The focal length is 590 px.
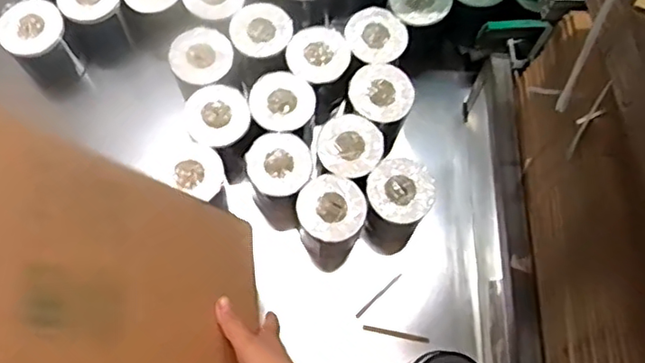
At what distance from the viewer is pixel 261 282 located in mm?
875

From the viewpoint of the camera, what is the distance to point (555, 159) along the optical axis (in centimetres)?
70.5

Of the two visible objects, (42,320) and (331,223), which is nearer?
(42,320)

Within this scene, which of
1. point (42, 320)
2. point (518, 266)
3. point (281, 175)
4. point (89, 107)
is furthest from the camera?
point (89, 107)

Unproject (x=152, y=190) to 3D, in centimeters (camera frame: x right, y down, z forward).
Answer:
(-16.3, 0.9, 56.6)

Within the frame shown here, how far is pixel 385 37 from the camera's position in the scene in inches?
34.56

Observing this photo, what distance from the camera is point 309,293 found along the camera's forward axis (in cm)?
87.1

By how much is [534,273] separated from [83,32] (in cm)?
75.4

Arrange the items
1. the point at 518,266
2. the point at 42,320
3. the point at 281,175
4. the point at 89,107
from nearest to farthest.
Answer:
the point at 42,320, the point at 518,266, the point at 281,175, the point at 89,107

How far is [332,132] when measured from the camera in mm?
831

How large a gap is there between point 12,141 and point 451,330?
65.3 cm

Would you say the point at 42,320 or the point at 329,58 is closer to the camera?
the point at 42,320

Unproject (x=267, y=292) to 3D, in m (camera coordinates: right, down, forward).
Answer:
(-0.081, 0.163, 0.873)

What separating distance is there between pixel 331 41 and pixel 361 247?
31.2 cm

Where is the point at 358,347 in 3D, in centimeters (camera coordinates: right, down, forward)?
(5.1, 23.8, 84.8)

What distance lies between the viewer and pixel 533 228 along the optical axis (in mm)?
722

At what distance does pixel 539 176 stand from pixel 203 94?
1.533 feet

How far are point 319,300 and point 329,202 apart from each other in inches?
6.30

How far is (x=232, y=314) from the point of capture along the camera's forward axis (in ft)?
1.948

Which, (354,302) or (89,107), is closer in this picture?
(354,302)

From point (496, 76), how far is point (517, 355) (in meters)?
0.367

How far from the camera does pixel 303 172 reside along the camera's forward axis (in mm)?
816

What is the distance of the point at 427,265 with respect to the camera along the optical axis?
0.903 m
